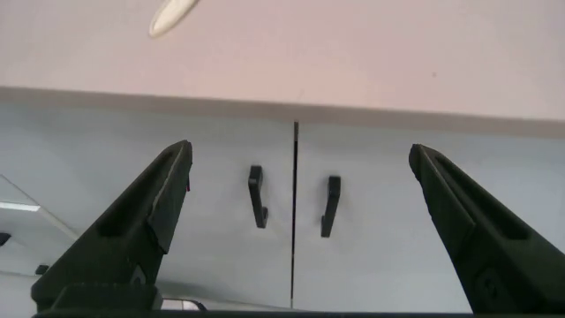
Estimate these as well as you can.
**Question:** Range to pixel (184,54) in mm? Tell me briefly.
**Answer:** 246 mm or so.

**Question:** am i right that pixel (479,104) is further from camera than pixel (113,238)
**Answer:** yes

**Question:** What distance separates pixel (511,103) from the camera in mm? Tell me briefly.
**Answer:** Roughly 191 mm.

**Question:** How far would I have to move to get from pixel (511,103) to pixel (366,116) in a straight line in mm? Tell me briefly.
**Answer:** ~95 mm

**Question:** Report the depth value at pixel (26,91). I need it in mm. Tell me briefly.
**Answer:** Its depth is about 234 mm.

**Question:** Determine the distance from pixel (479,104) to pixel (26,91). I need it in mm. Tell me briefly.
**Answer:** That's roughly 344 mm.

